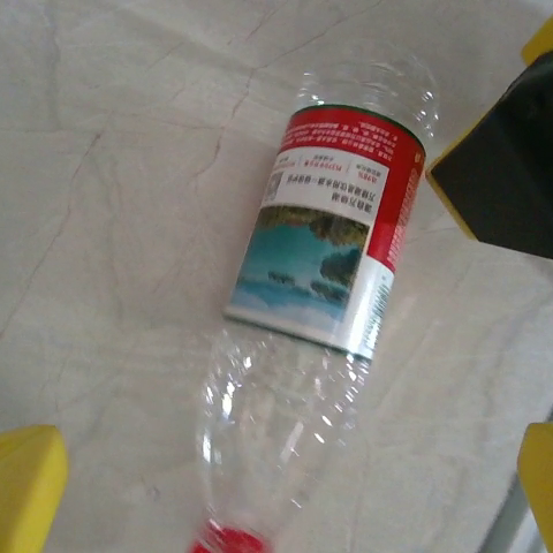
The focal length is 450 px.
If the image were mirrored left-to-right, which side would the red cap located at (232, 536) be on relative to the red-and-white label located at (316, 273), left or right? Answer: Right
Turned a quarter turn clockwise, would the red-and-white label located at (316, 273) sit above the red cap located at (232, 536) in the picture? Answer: No
